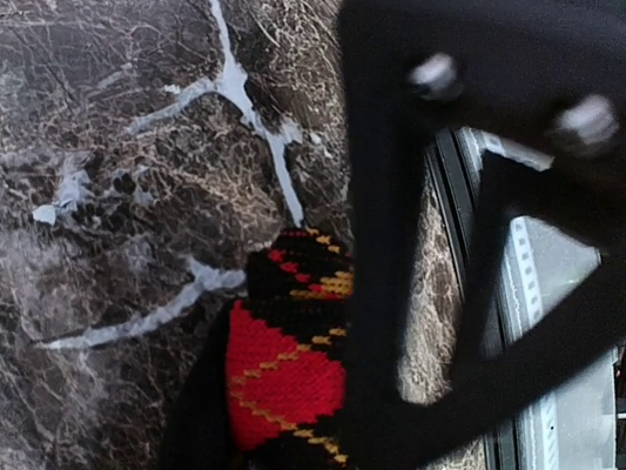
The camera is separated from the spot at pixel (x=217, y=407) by 3.3 inches.
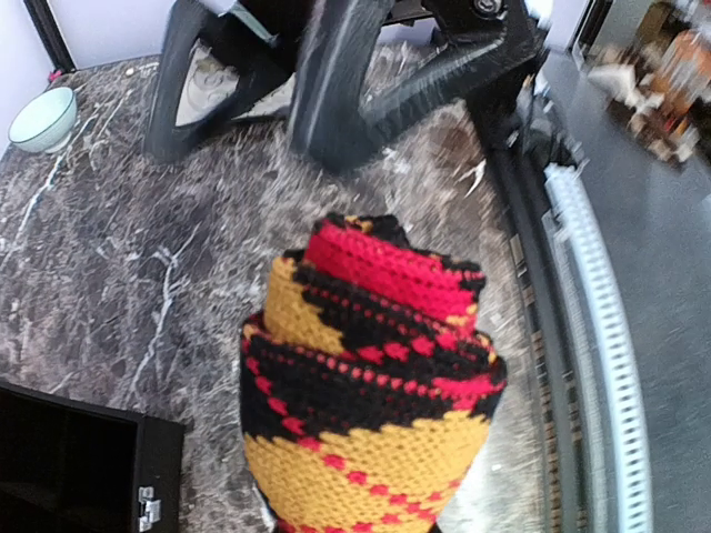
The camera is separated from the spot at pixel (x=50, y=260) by 13.4 inches.
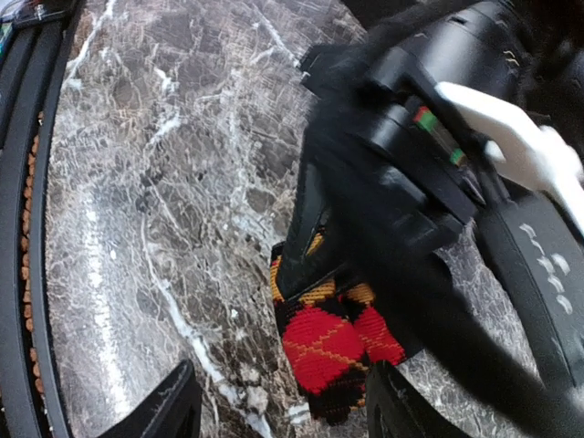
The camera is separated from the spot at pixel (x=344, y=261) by 4.7 inches.
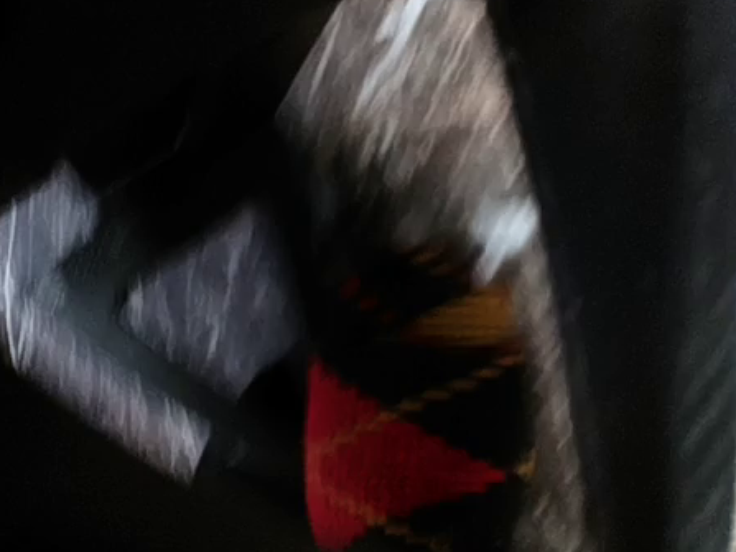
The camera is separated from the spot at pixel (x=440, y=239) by 4.3 inches.
